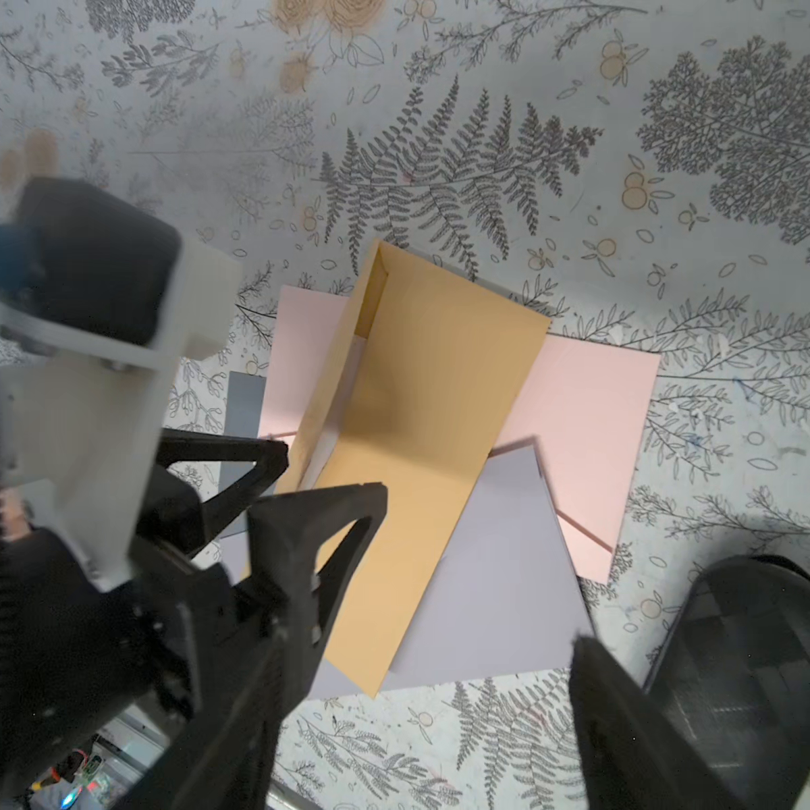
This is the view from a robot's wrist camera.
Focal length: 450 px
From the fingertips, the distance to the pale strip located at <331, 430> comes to 18.3 cm.
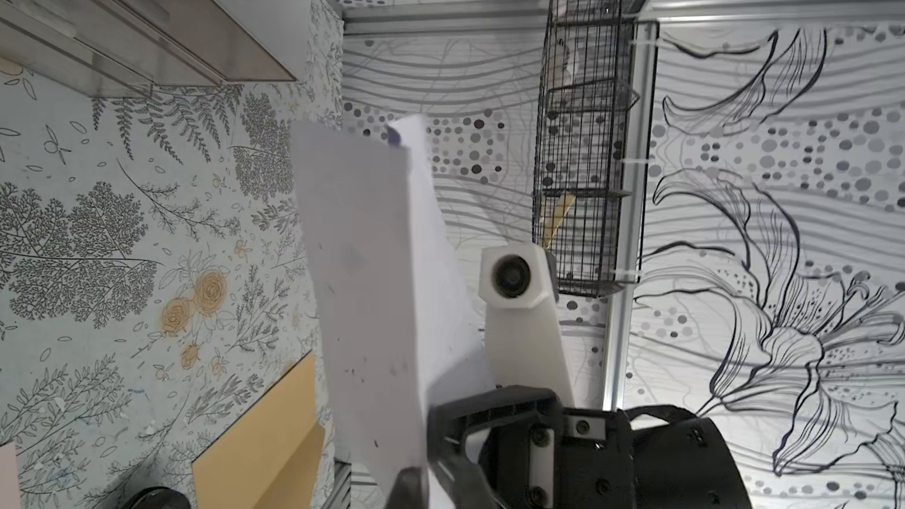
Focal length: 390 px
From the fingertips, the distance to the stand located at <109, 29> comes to 22.2 cm.
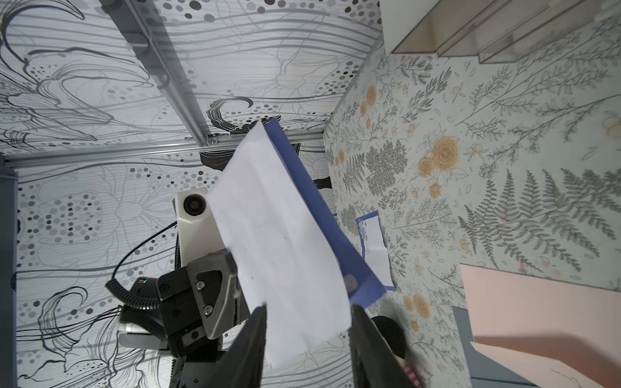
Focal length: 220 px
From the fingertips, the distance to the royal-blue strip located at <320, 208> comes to 5.0 cm.
